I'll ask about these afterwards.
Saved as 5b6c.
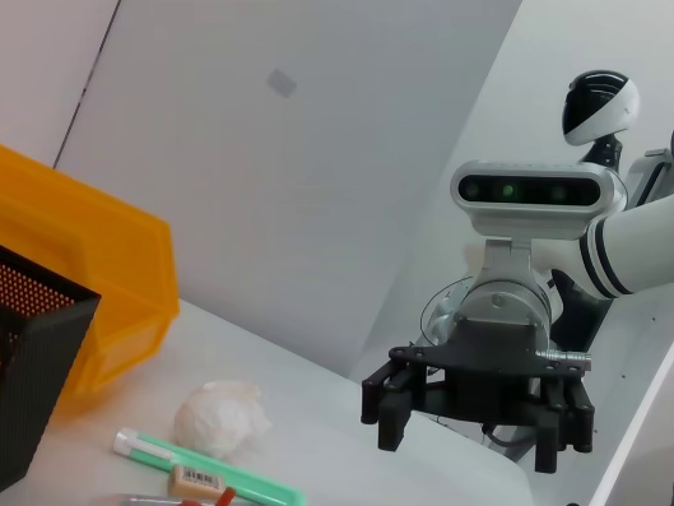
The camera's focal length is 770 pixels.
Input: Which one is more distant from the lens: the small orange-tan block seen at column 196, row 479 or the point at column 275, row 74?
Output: point at column 275, row 74
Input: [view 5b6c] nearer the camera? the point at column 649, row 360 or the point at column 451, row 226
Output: point at column 649, row 360
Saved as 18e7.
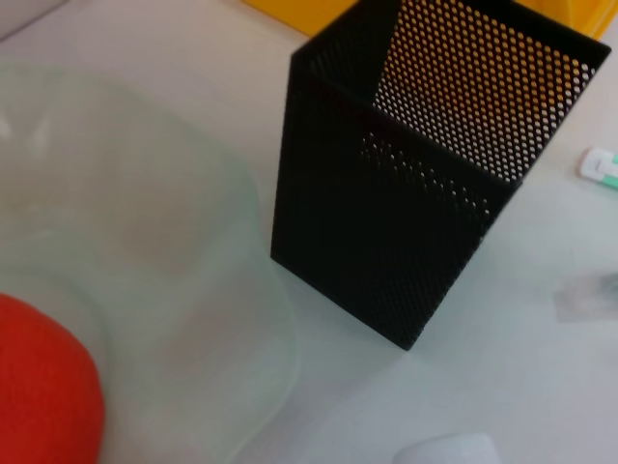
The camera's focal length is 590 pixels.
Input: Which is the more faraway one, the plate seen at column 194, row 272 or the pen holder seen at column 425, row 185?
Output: plate
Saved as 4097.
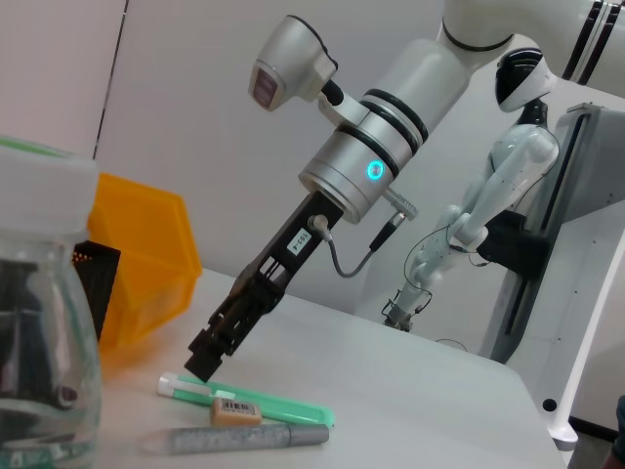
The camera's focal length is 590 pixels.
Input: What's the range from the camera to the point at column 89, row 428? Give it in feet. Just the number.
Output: 0.5
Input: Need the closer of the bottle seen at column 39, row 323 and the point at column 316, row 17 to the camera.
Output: bottle seen at column 39, row 323
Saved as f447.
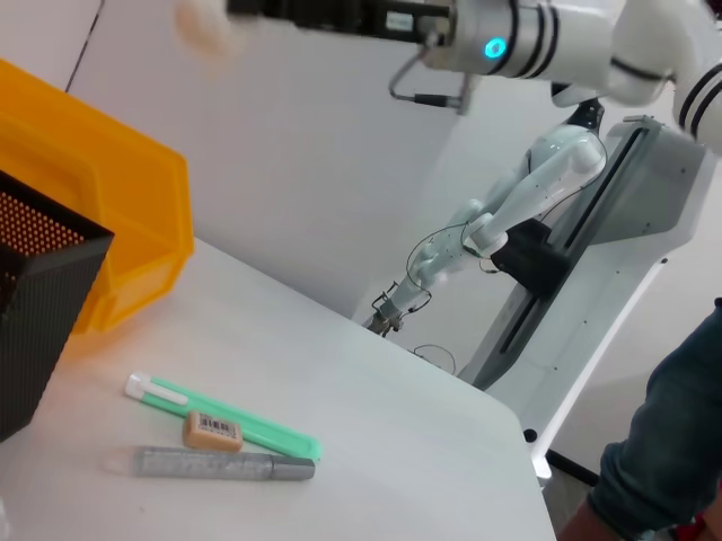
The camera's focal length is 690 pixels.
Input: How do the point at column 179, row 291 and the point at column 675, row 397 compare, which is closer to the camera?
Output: point at column 179, row 291
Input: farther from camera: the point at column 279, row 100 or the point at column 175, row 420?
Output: point at column 279, row 100
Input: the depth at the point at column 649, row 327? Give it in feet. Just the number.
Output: 9.3
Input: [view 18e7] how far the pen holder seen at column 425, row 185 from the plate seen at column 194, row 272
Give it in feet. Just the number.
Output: 0.4
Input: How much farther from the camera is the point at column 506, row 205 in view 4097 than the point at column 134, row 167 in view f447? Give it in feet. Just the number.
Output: 4.4
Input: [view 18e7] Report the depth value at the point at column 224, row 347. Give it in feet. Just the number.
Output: 0.8
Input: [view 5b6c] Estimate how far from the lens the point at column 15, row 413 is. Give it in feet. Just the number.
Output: 1.2
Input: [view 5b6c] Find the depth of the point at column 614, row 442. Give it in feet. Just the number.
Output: 6.7
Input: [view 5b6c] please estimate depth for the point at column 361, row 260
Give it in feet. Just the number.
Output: 2.8
